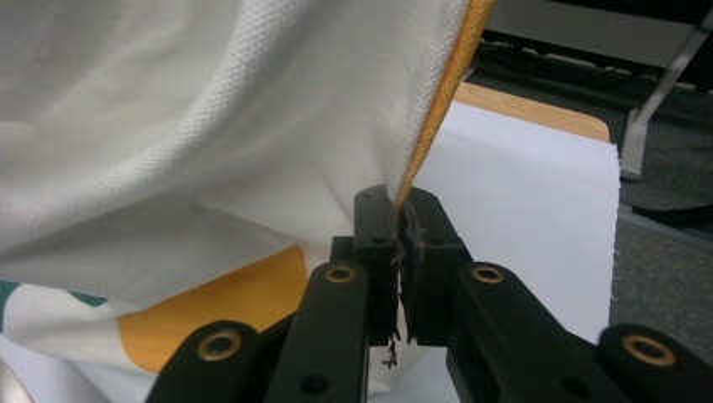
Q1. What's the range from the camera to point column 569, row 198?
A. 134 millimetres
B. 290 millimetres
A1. B

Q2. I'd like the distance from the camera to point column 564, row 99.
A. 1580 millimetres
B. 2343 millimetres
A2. A

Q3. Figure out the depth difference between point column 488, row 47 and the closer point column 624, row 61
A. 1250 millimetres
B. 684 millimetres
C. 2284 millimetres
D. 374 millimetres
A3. D

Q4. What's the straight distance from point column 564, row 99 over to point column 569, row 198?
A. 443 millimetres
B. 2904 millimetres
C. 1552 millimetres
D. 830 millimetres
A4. C

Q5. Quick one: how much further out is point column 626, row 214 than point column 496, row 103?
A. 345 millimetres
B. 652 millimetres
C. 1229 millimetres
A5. B

